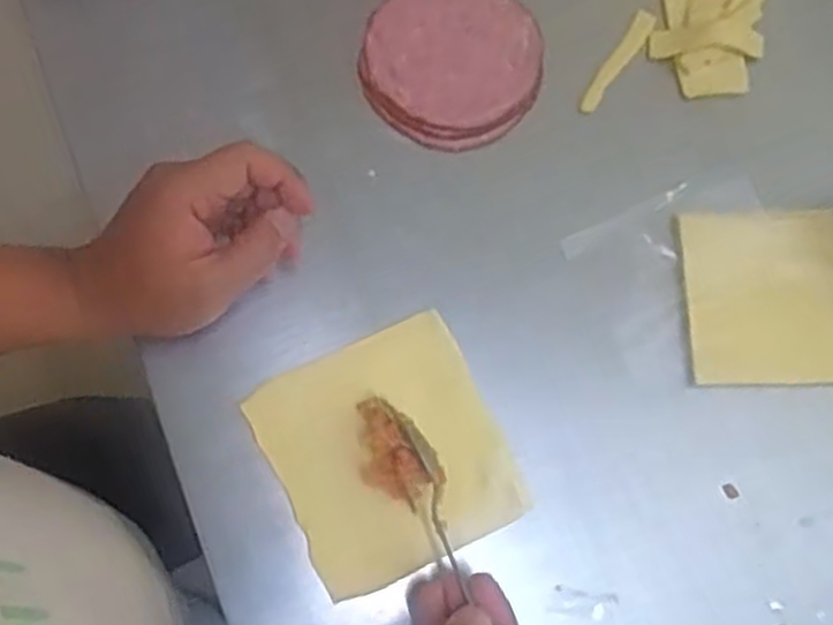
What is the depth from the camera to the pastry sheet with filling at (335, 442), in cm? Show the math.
Edge pixels: (339, 349), (435, 562)
Physical size parallel to the image plane ≈ 12.6 cm
Size in pixels = sqrt((435 - 339)^2 + (562 - 349)^2) = 234 px
Focal length ≈ 890 px
Depth = focal length * physical size / size in pixels = 890 * 12.6 / 234 = 47.9 cm
